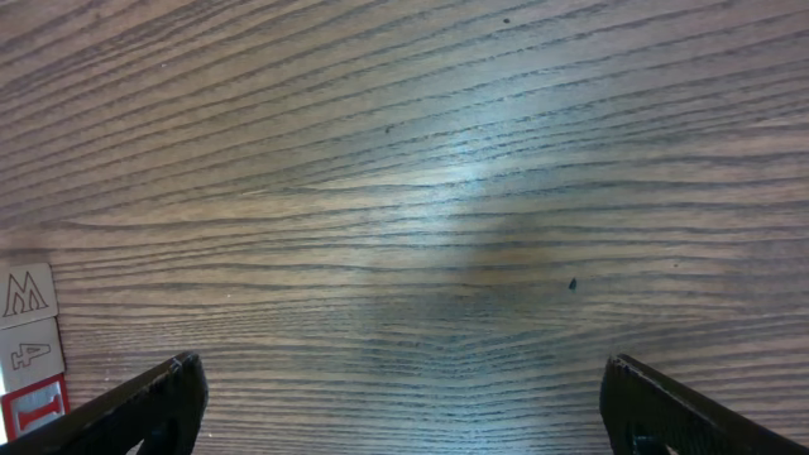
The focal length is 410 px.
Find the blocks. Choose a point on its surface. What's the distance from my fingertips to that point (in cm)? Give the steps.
Where the fingertips would meet: at (400, 376), depth: about 9.5 cm
Blocks: at (25, 293), depth: about 21.2 cm
Forward = object depth - fingertip depth = 21.2 - 9.5 = 11.7 cm
Right of the fingertips: about -19.5 cm
Down from the fingertips: about 0.1 cm
Straight-line distance = sqrt(forward^2 + right^2 + down^2) = sqrt(11.7^2 + (-19.5)^2 + 0.1^2) = 22.7 cm
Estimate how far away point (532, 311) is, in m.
0.17
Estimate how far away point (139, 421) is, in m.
0.07
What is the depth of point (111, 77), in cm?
20.8
